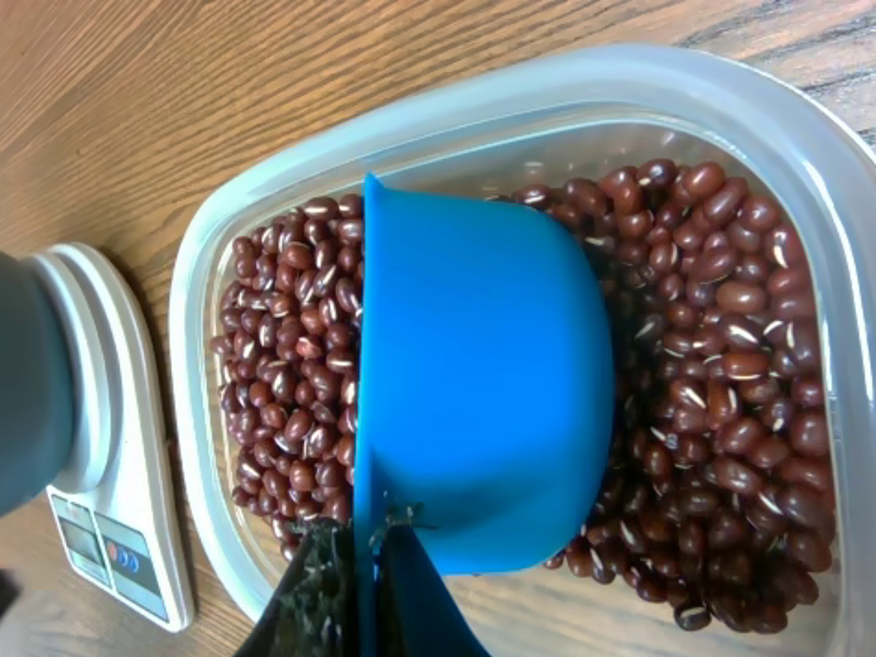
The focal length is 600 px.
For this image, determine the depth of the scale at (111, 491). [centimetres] 34.0
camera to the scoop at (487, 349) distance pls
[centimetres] 9.8
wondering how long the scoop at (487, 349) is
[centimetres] 6.8
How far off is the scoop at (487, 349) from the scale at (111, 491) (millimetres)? 309
